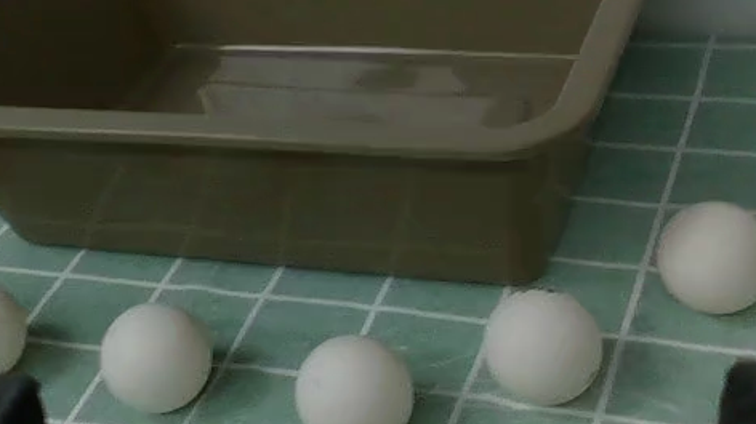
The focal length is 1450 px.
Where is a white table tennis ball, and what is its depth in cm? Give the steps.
Position in the image: (351, 375)
Opposite edges: (295, 395), (412, 395)
Size in the image = 412 - 295 = 117 px
Physical size ~ 3.9 cm
Depth = focal length * physical size / size in the image = 1450 * 3.9 / 117 = 48.3 cm
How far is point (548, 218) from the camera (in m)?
0.53
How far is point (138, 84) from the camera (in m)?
0.74
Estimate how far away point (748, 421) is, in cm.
10.5
